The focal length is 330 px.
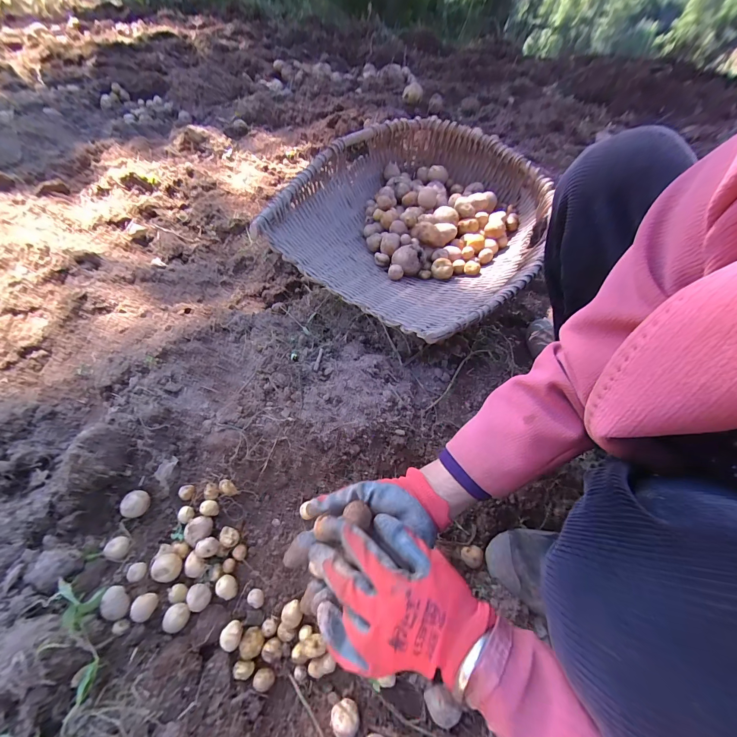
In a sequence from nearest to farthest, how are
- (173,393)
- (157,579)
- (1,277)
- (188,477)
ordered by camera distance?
1. (157,579)
2. (188,477)
3. (173,393)
4. (1,277)

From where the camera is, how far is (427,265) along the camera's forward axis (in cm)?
68.4

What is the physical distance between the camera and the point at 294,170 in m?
1.024

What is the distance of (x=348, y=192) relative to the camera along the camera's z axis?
73.3 centimetres

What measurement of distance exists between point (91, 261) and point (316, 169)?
1.650 feet

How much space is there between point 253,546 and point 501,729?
12.36 inches

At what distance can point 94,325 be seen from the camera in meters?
0.623

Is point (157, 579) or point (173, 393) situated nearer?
point (157, 579)

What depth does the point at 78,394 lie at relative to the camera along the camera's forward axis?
560mm

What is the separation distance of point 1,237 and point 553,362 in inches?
45.71

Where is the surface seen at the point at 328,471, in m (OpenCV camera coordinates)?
(-0.053, 0.134, 0.435)

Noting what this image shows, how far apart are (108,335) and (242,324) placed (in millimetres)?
240

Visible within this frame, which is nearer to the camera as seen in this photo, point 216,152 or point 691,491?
point 691,491

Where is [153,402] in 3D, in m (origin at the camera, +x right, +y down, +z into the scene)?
(-0.330, 0.053, 0.512)

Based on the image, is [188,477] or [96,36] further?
[96,36]

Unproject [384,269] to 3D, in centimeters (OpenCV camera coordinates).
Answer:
(3.3, -19.8, 67.2)

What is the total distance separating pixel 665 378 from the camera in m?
0.153

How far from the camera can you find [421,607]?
250 mm

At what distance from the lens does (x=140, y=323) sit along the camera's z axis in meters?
0.610

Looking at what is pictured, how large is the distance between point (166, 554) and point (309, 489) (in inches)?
7.27

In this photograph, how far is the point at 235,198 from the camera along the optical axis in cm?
91.2

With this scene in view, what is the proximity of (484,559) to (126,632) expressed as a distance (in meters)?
0.412

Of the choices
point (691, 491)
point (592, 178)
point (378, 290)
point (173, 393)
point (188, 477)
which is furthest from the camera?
point (378, 290)
